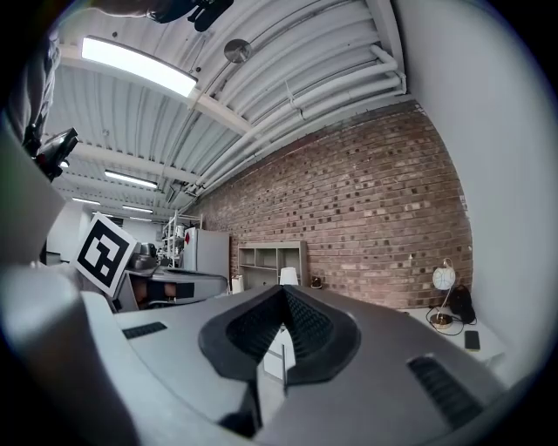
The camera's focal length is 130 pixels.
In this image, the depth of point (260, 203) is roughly five feet.
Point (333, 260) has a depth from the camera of three feet.
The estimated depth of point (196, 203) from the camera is ten feet.
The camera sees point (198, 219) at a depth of nine feet.
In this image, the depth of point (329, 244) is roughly four feet.
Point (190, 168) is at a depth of seven feet.
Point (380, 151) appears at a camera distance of three feet.
